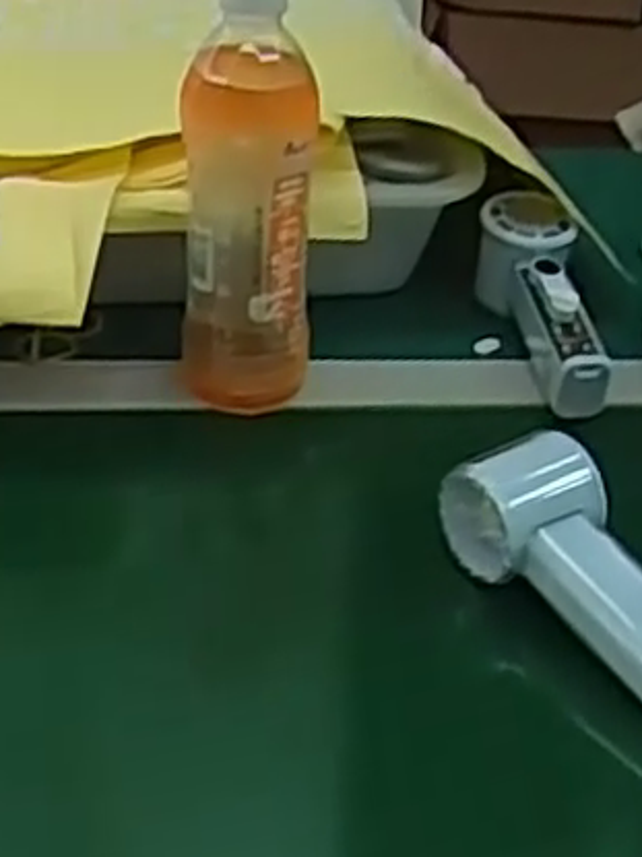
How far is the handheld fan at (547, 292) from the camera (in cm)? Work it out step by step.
Edges: (511, 190), (564, 419)
Real size ≈ 13.3 cm
Apparent size = sqrt((564 - 511)^2 + (419 - 190)^2) = 235 px
Focal length ≈ 1350 px
Distance from the camera = focal length * real size / apparent size = 1350 * 13.3 / 235 = 76.4 cm
